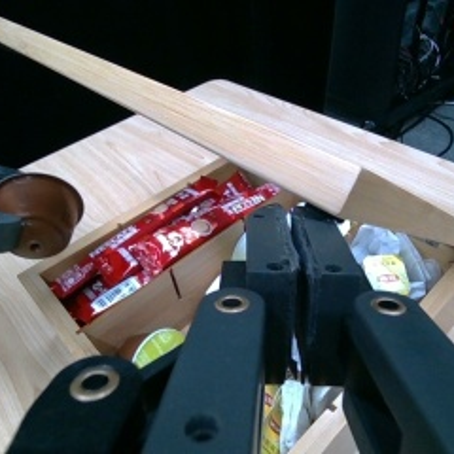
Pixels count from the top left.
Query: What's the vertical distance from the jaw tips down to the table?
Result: 20.2 cm
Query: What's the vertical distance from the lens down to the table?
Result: 28.3 cm
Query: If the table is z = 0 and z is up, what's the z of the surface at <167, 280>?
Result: 6.7 cm
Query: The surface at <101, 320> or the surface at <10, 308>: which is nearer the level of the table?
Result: the surface at <10, 308>
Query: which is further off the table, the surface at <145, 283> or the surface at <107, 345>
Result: the surface at <145, 283>
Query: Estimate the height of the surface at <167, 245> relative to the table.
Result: 8.2 cm
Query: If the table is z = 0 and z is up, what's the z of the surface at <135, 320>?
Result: 5.2 cm
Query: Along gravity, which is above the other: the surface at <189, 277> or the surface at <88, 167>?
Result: the surface at <189, 277>
